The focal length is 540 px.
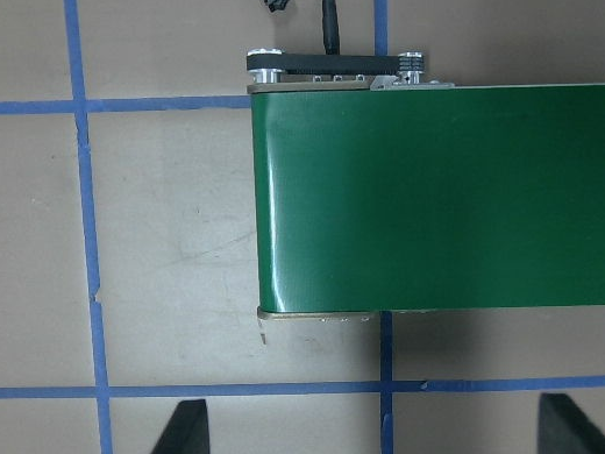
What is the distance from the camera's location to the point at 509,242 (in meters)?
0.359

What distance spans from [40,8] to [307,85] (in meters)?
0.232

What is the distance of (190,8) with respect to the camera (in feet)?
1.362

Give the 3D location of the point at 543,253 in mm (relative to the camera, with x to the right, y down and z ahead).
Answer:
(163, 18, 359)

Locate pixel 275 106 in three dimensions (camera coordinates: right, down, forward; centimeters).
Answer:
(-1.8, -7.9, 35.2)

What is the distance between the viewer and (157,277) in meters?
0.451

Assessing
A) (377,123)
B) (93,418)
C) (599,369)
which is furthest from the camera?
(93,418)

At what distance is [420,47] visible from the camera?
16.18 inches

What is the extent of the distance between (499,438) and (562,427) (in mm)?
372

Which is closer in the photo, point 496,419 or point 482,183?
point 482,183

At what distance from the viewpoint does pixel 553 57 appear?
1.337ft

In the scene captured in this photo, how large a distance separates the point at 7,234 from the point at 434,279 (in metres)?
0.343

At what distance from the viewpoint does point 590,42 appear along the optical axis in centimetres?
40.4

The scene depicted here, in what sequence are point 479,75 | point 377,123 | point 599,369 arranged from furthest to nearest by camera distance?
point 599,369, point 479,75, point 377,123

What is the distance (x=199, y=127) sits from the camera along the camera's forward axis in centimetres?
42.9

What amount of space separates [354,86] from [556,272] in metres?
0.186

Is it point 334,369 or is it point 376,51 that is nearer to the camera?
point 376,51

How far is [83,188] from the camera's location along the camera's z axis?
0.442 metres

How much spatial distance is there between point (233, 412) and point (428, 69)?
0.326m

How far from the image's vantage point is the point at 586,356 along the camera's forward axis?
1.452 ft

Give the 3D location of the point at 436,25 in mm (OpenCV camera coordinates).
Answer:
(103, -155, 408)

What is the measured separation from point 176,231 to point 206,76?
0.413ft

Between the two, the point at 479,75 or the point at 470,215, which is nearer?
the point at 470,215
